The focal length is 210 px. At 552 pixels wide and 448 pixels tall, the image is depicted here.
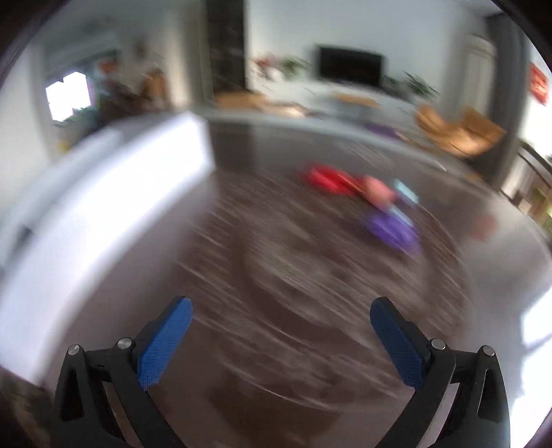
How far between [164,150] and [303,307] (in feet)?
0.929

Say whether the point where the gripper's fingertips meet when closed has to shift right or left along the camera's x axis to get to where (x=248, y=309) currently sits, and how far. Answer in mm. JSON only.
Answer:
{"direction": "left", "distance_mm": 28}

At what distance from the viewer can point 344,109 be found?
232.0 centimetres

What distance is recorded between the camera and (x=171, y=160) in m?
0.284

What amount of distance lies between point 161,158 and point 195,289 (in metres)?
0.207

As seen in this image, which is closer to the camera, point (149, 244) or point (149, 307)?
point (149, 307)

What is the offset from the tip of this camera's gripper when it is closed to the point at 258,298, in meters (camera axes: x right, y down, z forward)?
(-0.020, 0.017, 0.052)

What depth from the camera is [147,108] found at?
304.7 cm

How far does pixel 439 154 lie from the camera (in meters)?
1.687

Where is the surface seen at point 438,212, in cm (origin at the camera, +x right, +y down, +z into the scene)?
(24.1, -3.9, 26.1)

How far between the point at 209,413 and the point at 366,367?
12.5 cm

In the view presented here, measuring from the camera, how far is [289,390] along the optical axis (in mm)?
127

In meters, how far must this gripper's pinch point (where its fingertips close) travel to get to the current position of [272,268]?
0.074

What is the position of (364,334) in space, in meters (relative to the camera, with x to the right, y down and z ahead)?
(0.069, 0.080, 0.154)

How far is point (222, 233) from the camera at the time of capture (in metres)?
0.234

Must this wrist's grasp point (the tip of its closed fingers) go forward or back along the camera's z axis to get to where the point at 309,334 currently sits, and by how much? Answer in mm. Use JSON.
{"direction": "forward", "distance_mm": 29}

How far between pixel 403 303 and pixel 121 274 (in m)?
0.298

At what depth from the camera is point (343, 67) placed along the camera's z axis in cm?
202.7

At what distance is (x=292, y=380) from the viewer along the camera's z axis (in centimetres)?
13.2

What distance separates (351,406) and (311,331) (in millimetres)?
72

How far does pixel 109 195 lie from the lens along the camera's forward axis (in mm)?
203

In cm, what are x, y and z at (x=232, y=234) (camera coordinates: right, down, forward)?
(-5.3, -0.3, 23.3)

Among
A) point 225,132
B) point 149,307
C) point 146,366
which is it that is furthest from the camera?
point 225,132

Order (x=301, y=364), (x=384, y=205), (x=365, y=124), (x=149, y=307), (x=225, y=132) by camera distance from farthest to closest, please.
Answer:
(x=365, y=124) → (x=225, y=132) → (x=384, y=205) → (x=149, y=307) → (x=301, y=364)

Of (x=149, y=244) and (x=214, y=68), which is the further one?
(x=214, y=68)

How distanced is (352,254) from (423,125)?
196.8cm

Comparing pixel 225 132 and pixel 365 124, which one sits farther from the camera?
pixel 365 124
